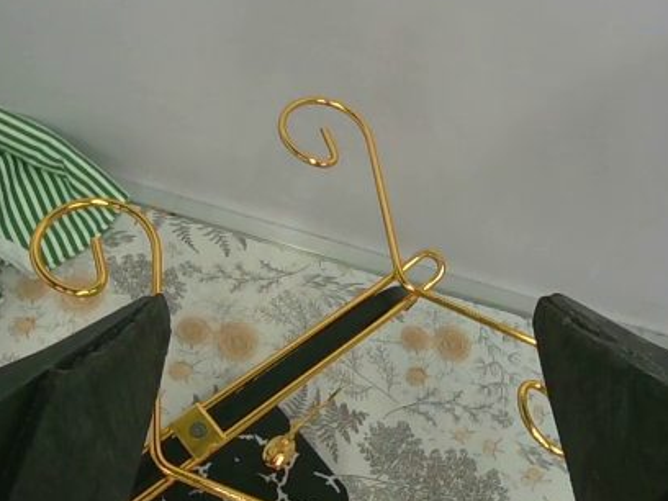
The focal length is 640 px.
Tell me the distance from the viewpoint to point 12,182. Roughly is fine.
That's 616 mm.
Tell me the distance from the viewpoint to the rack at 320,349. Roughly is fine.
That's 307 mm.
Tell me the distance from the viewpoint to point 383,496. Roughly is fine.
That's 555 mm.
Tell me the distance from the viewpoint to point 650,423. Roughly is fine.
That's 90 mm.
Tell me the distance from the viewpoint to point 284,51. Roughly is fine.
That's 498 mm.
